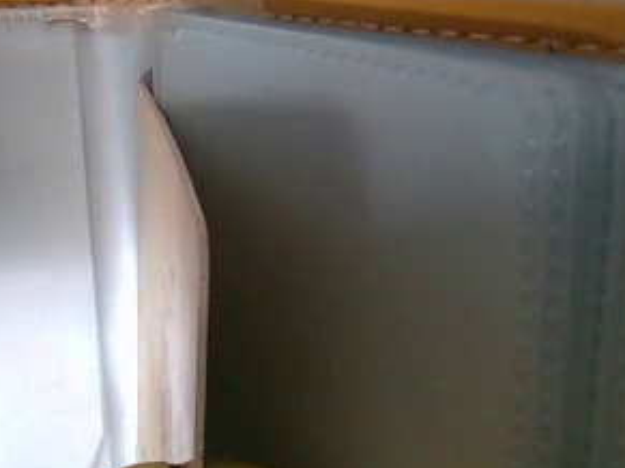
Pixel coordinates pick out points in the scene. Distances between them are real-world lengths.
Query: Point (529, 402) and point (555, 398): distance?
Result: 0.2 centimetres
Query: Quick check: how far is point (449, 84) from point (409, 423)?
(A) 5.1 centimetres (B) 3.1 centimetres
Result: B
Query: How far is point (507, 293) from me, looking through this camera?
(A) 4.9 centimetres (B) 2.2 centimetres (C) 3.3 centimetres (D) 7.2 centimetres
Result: D
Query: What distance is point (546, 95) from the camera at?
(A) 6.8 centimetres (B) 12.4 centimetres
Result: A
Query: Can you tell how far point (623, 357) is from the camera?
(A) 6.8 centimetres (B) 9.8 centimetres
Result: A
